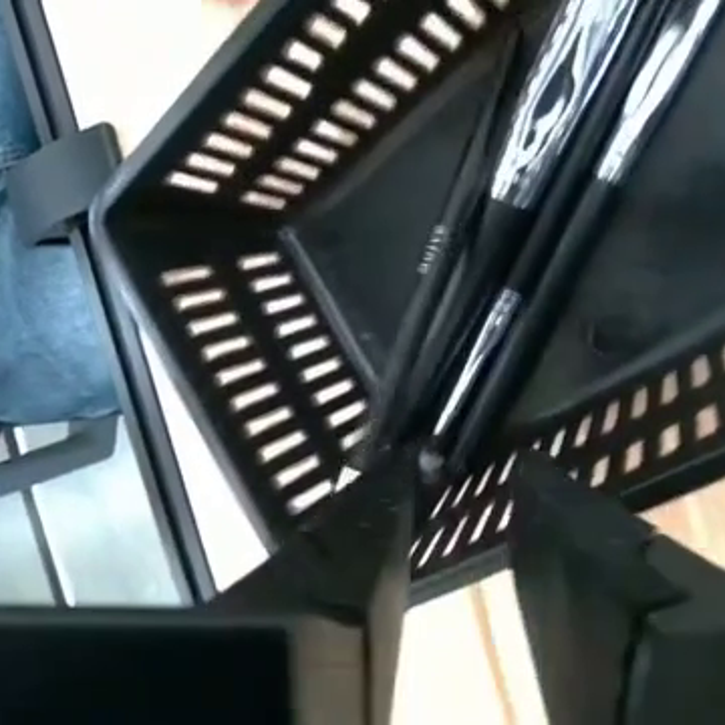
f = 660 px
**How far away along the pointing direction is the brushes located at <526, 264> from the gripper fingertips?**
Approximately 0.05 m

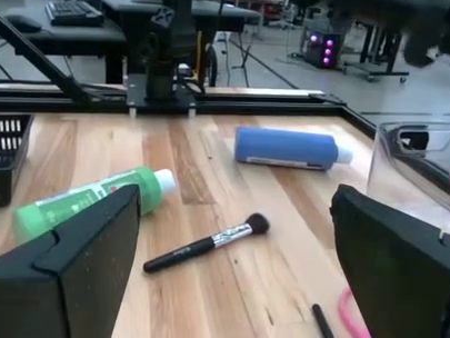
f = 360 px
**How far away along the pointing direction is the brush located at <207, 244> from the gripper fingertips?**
Approximately 0.19 m

